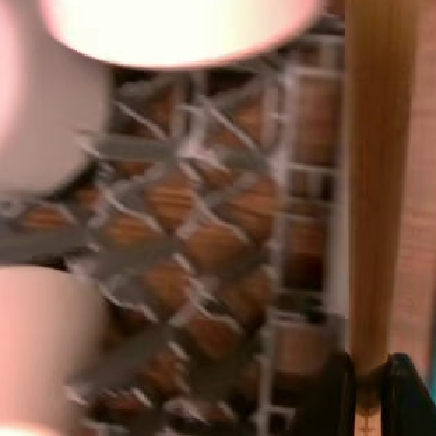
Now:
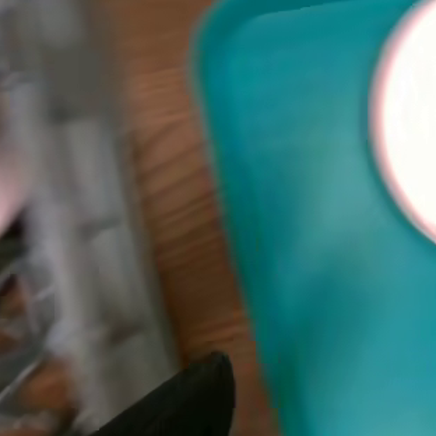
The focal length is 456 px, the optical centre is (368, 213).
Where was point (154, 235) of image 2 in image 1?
hidden
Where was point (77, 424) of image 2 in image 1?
[262, 251]
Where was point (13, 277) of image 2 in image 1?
[256, 94]
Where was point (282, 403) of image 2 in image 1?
out of view
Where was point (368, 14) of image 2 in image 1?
out of view
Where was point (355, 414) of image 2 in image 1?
out of view
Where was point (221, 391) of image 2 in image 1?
on the gripper
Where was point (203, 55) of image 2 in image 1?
out of view
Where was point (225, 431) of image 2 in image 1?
on the gripper
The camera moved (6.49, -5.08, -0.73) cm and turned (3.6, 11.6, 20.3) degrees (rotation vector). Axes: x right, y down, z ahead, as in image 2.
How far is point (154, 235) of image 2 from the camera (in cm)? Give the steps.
In image 1: hidden, so can't triangulate
Depth ≈ 27.0 cm
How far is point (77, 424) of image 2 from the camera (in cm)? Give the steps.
In image 1: (262, 251)
Lens distortion: too large to triangulate
Depth ≈ 25.0 cm
